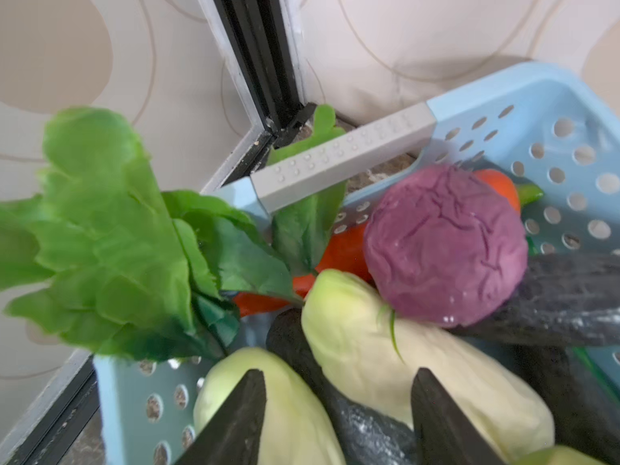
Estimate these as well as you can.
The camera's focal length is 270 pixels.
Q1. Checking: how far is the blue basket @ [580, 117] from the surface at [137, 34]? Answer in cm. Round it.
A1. 23

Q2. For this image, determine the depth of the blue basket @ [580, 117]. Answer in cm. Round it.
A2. 11

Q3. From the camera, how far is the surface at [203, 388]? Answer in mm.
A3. 106

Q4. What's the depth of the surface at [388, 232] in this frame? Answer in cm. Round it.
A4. 9

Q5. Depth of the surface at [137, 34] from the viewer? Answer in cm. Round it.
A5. 16

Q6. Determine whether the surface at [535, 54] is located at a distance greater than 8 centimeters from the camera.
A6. yes

